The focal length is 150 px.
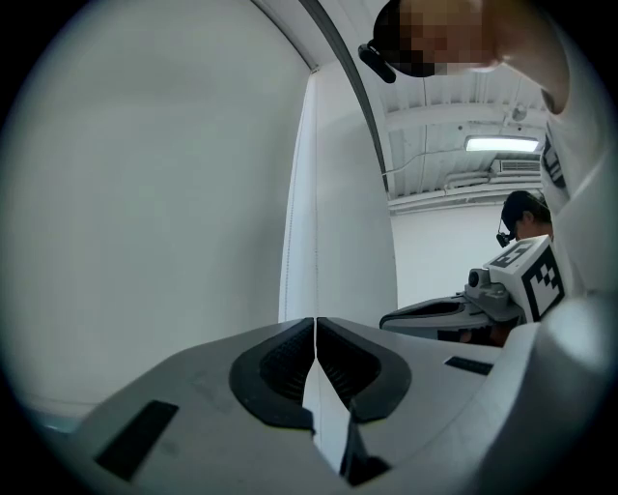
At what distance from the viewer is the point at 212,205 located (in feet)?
0.474

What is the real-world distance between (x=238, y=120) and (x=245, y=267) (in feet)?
0.747

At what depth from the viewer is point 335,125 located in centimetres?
32.3

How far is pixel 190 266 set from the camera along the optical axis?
0.127 m

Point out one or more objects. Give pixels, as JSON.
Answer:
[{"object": "blind", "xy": [145, 213]}]

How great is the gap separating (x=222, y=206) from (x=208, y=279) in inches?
3.40

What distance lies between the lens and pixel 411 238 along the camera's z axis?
2.276 metres

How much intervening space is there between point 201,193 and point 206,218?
2.9cm

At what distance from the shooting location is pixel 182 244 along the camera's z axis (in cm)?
11.2

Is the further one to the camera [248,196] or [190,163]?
[248,196]

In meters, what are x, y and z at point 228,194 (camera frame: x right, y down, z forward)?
(-0.104, -0.067, 0.163)

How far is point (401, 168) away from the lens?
183.6cm

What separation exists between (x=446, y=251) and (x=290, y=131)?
9.458ft

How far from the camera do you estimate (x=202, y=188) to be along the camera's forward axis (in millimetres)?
133

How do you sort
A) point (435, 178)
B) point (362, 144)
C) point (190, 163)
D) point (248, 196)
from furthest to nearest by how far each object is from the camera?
point (435, 178), point (362, 144), point (248, 196), point (190, 163)

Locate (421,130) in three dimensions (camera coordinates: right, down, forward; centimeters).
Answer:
(133.3, -143.6, 122.9)

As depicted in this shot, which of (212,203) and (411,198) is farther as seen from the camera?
(411,198)

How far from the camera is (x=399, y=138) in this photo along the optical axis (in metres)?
1.433
